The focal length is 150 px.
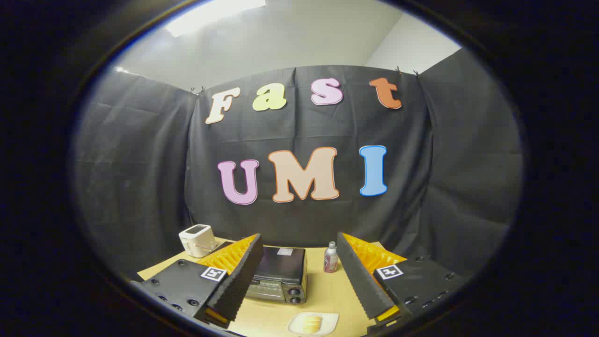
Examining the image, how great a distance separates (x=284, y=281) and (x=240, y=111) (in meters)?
1.030

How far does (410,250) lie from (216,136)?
1.601 m

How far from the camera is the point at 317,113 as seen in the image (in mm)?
785

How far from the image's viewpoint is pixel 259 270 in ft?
1.189

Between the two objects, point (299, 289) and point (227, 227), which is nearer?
point (299, 289)

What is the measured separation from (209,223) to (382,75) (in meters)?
1.702

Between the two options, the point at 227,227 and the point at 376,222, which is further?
the point at 227,227

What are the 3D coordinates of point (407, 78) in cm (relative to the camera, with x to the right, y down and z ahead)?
(75.0, -78.9, 67.7)

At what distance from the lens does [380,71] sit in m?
0.711

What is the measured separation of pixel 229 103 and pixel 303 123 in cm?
58.3

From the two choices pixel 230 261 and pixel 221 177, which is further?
pixel 221 177

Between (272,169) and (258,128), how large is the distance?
296mm

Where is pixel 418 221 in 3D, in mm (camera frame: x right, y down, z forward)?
(755, 350, 749)

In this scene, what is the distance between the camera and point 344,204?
31.00 inches

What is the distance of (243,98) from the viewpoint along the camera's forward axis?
2.809 ft

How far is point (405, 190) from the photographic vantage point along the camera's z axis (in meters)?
0.738

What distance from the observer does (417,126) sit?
69.6 centimetres

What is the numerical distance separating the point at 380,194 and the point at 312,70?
0.974 meters

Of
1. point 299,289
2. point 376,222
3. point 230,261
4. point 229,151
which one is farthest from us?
point 229,151

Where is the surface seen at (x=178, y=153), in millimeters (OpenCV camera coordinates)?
(-947, -181, 862)

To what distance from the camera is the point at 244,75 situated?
2.882 ft

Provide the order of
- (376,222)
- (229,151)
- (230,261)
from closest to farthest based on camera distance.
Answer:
(230,261) < (376,222) < (229,151)

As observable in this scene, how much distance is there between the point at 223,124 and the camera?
878 millimetres
